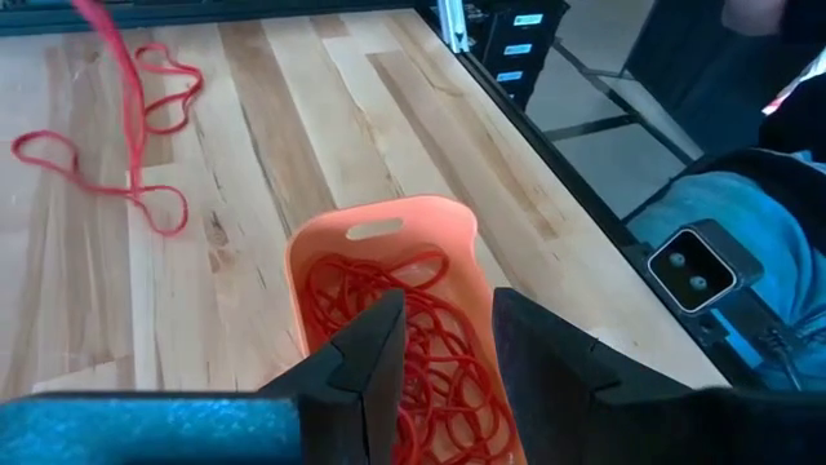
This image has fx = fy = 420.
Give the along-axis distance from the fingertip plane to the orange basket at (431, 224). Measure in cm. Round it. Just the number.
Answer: 13
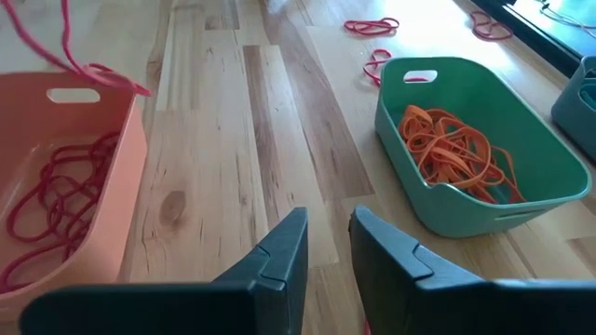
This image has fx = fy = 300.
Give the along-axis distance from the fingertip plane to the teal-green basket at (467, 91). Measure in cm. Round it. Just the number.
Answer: 19
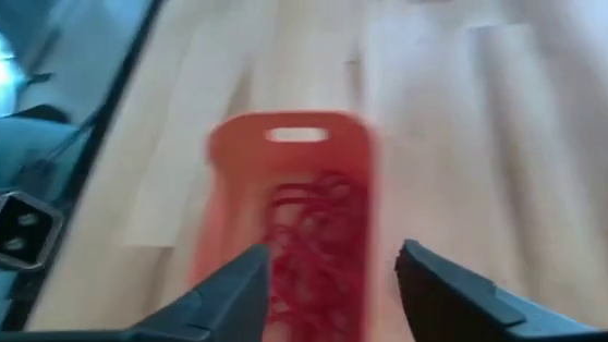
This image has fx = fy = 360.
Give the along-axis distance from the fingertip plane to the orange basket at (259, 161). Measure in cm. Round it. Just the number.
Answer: 14
